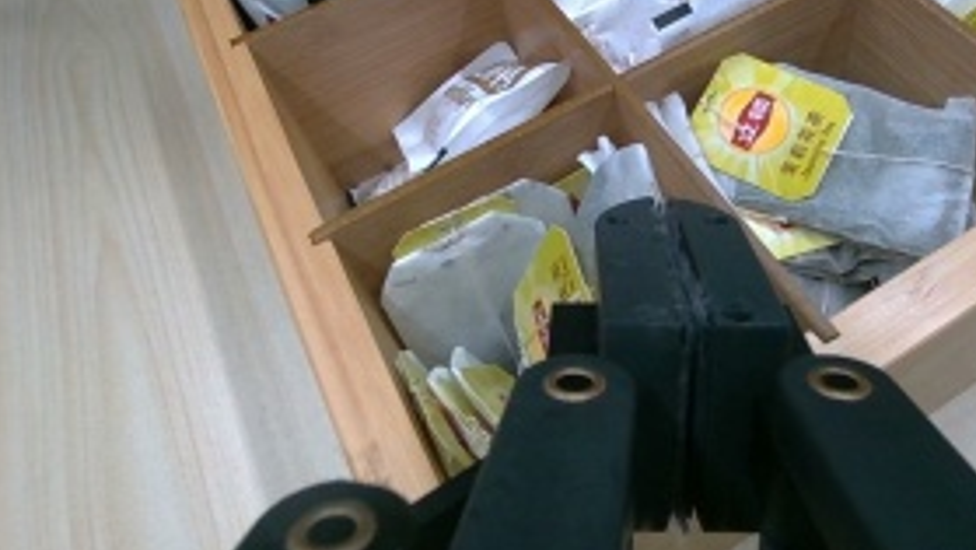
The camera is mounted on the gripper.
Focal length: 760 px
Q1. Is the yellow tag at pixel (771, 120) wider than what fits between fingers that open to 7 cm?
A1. no

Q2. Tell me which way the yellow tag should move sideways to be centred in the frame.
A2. left

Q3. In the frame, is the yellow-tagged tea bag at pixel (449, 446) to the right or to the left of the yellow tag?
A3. left

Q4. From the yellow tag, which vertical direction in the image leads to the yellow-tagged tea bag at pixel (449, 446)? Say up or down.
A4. down

